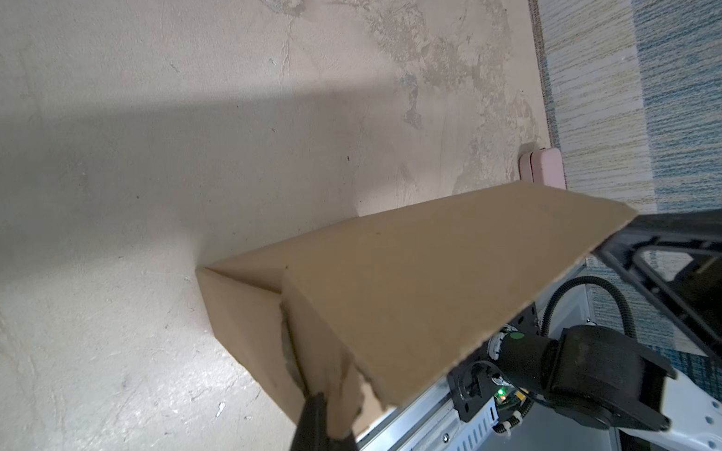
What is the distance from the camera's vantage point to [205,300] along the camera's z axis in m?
0.204

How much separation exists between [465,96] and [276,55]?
0.847 feet

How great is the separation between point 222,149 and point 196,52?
0.067 meters

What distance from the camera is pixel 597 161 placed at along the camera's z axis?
0.566 meters

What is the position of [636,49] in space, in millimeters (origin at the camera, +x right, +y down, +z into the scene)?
(387, -232, 502)

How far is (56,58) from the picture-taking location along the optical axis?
6.67 inches

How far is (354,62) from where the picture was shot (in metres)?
0.311

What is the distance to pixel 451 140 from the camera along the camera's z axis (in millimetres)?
399

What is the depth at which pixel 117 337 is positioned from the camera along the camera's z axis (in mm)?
180

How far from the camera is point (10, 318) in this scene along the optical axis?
0.149 m

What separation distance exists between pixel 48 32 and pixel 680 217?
342 mm

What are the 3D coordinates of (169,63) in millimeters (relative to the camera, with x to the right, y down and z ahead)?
(-135, -106, 208)

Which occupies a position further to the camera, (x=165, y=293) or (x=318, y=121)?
(x=318, y=121)

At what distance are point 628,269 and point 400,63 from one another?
0.277 meters

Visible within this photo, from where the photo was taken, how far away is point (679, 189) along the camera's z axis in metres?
0.509

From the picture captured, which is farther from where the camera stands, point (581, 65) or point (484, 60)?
point (581, 65)

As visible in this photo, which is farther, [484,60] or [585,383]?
[484,60]
